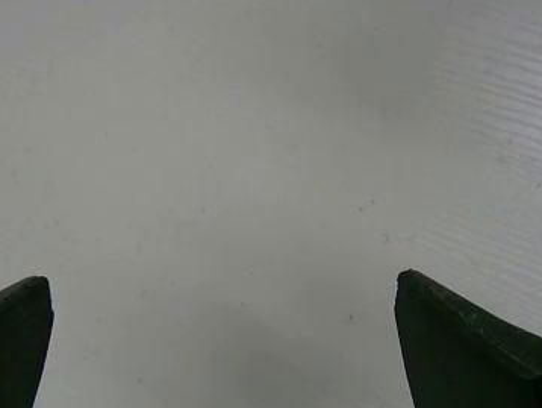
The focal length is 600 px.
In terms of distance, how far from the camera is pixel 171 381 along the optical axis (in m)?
0.342

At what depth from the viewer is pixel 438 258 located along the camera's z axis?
0.288 metres

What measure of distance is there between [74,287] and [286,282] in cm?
14.1

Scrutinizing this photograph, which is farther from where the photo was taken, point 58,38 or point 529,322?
point 58,38

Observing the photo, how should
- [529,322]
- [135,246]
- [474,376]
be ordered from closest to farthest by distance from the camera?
[474,376]
[529,322]
[135,246]

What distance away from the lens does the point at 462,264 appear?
28.4cm

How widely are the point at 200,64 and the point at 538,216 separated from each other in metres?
0.191

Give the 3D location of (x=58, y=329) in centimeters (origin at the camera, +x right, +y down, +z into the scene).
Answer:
(-13.5, 8.0, 37.4)

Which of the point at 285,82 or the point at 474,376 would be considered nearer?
the point at 474,376

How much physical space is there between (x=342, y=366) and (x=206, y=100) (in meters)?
0.160

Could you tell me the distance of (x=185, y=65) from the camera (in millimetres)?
340

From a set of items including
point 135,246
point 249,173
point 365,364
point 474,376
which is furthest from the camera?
point 135,246

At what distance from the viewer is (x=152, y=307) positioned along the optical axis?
34.7 centimetres

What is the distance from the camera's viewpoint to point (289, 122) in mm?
316

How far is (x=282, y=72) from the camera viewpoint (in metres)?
0.318

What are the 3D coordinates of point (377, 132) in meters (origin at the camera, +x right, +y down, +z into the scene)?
(0.052, -0.035, 0.299)

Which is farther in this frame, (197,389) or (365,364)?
(197,389)

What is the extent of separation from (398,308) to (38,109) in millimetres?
308

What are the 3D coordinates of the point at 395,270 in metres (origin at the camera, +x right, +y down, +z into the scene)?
(0.061, 0.033, 0.295)

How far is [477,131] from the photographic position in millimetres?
281

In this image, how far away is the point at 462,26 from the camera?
0.932 feet

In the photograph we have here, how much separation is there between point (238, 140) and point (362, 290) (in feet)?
0.340

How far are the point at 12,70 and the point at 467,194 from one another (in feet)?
0.969
